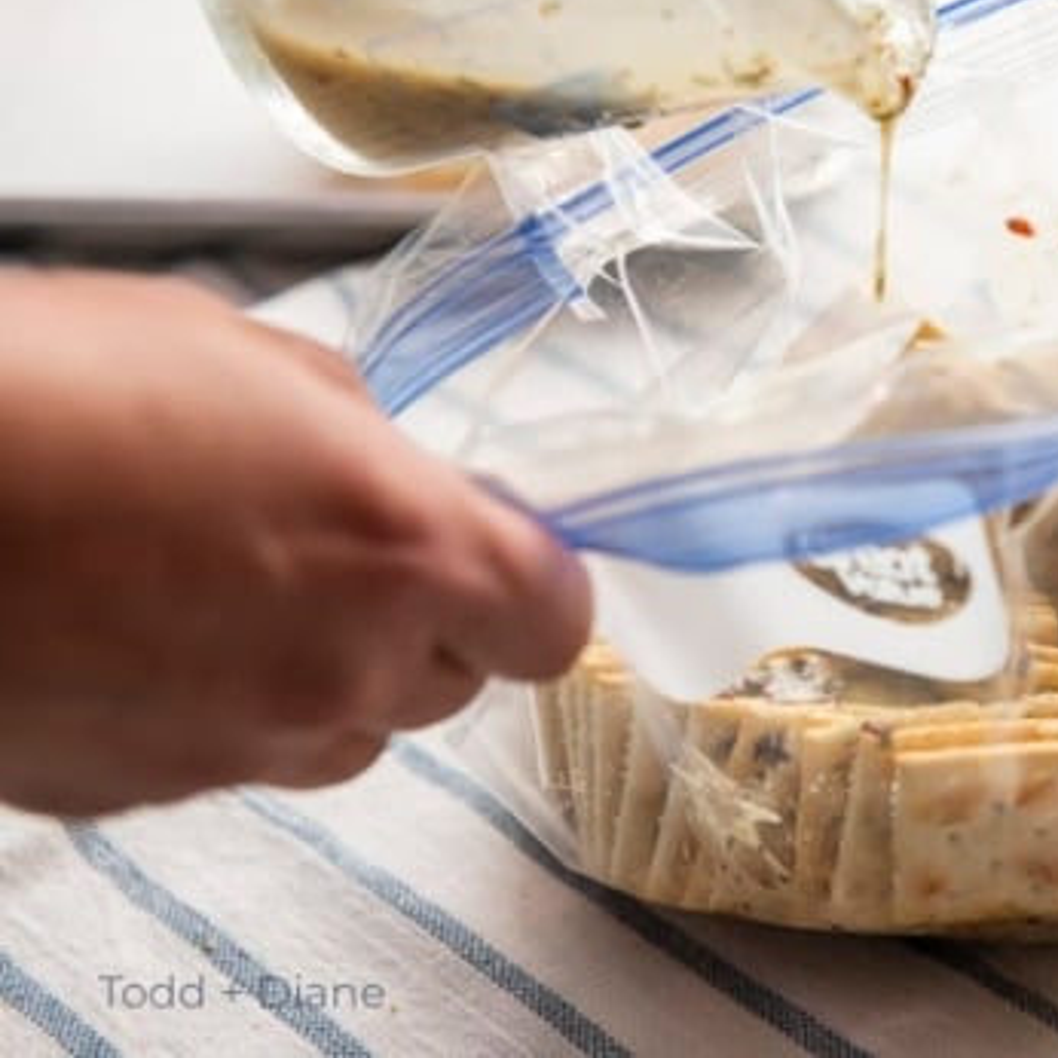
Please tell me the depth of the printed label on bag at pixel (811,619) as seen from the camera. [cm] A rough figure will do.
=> Looking through the camera, the printed label on bag at pixel (811,619) is about 57 cm away.
